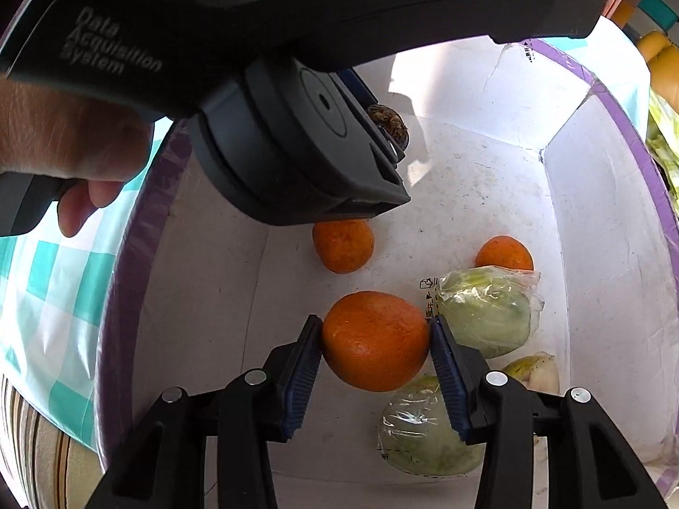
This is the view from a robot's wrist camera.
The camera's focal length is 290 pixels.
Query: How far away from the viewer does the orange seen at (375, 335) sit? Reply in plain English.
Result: The orange seen at (375, 335) is at a depth of 9.4 centimetres.
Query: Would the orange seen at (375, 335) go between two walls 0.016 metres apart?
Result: no
